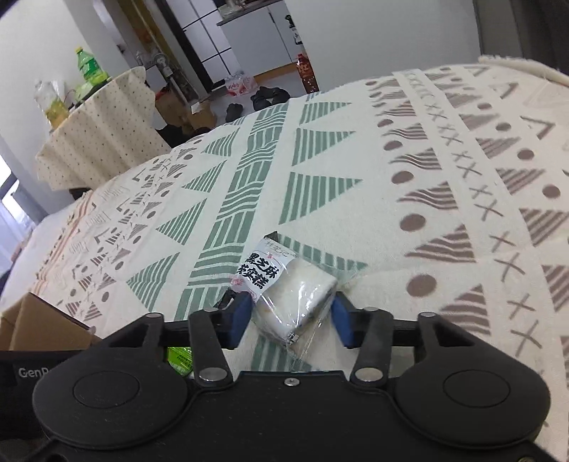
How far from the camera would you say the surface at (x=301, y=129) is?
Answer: 12.3 inches
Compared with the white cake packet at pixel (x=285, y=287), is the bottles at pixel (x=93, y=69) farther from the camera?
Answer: yes
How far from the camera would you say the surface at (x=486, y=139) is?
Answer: 7.1 inches
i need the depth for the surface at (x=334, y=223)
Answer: 7.6 inches
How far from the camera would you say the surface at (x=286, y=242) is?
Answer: 7.9 inches
